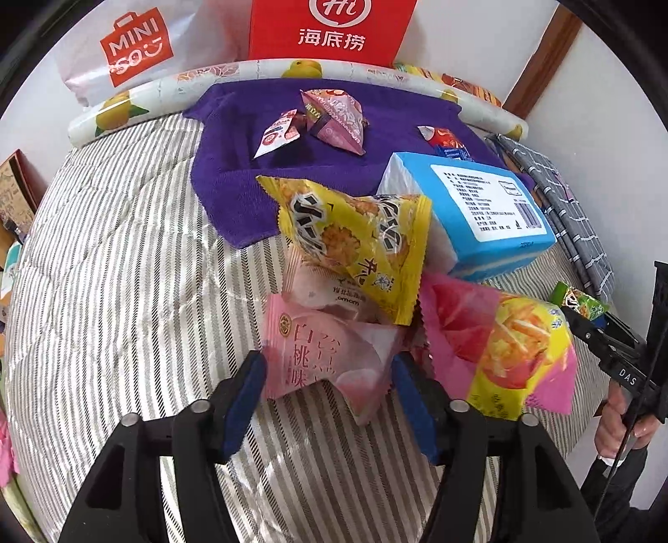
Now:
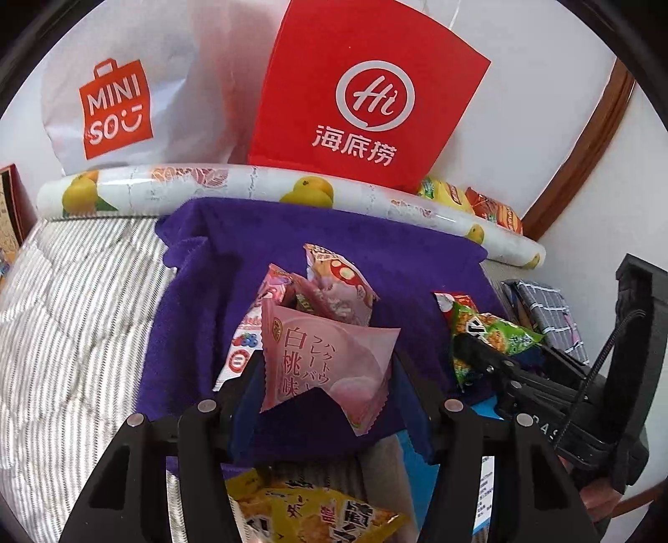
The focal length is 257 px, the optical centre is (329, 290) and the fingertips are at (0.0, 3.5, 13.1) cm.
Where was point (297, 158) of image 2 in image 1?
[288, 55]
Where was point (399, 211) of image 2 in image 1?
[376, 78]
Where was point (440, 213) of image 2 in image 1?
[412, 79]
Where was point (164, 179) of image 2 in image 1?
[189, 78]
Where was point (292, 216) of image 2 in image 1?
[291, 86]
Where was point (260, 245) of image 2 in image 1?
[271, 106]
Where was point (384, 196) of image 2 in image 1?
[361, 68]
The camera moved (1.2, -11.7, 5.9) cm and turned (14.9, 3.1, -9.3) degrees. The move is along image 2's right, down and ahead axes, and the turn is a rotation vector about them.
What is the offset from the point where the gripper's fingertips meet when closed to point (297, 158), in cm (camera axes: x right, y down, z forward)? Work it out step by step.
In image 1: (288, 55)
Lens distortion: too large to triangulate
Estimated depth: about 26.2 cm
Right of the camera: about -3.5 cm
Down from the camera: about -14.9 cm
From the fingertips = (right, down, depth) - fingertips = (-3.5, -14.9, 26.2) - (0.0, 3.5, 13.1) = (-3.5, -18.4, 13.1) cm
Between the fingers? no
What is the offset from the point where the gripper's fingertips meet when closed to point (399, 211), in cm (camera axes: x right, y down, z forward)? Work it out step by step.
In image 1: (376, 78)
Lens distortion: too large to triangulate
Estimated depth: about 27.3 cm
Right of the camera: about 8.0 cm
Down from the camera: about -8.9 cm
From the fingertips = (right, down, depth) - fingertips = (8.0, -8.9, 27.3) - (0.0, 3.5, 13.1) = (8.0, -12.4, 14.2) cm
Between the fingers? no
